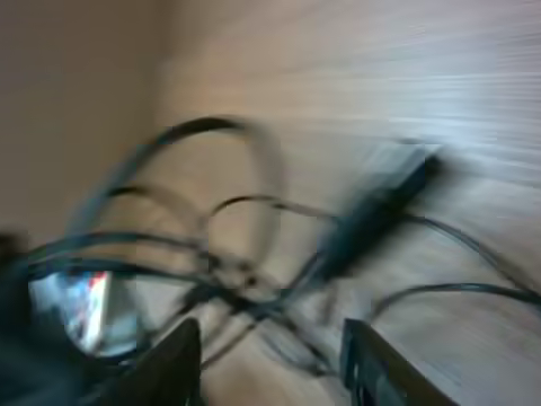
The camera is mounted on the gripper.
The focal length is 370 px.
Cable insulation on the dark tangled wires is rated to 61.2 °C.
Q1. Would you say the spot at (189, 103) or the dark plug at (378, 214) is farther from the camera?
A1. The spot at (189, 103).

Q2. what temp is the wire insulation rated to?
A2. 61.2 °C

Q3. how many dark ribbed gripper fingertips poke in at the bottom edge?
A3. two

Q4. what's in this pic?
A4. A blurry close-up of tangled dark cables and a dark plug-like piece on a light surface, with the gripper at the bottom edge.

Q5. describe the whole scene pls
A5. Dark cables loop and cross over a pale, brownish surface, with a chunky dark connector-like piece among them. Gripper tips show at the bottom, and a dark shape with a whitish and red patch sits at the lower left. The whole shot is quite blurry.

